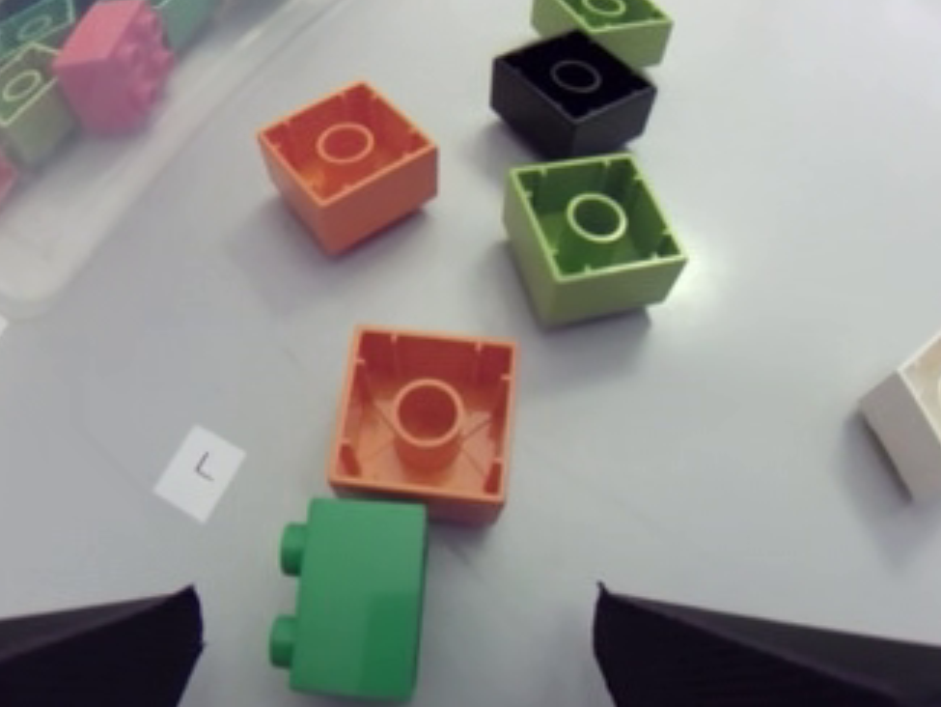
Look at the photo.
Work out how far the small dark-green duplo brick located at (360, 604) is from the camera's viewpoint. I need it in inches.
4 in
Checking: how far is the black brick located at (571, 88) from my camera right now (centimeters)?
15 cm
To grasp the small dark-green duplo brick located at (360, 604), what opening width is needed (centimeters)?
2 cm
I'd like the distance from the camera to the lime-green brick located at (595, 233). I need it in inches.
6 in
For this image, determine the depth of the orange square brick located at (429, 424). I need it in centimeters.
13 cm
